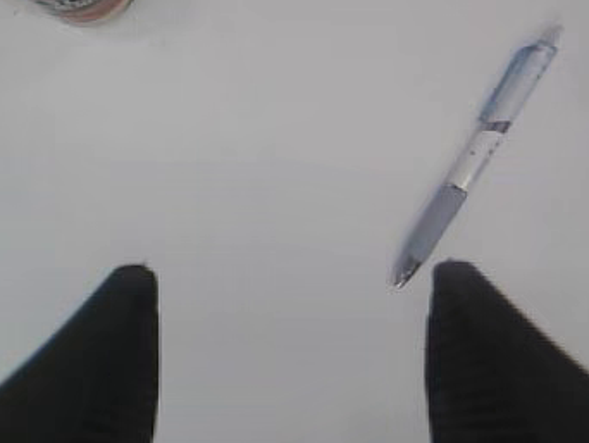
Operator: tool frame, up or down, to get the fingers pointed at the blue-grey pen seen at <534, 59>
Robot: down
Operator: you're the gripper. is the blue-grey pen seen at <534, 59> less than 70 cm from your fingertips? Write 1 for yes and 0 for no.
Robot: 1
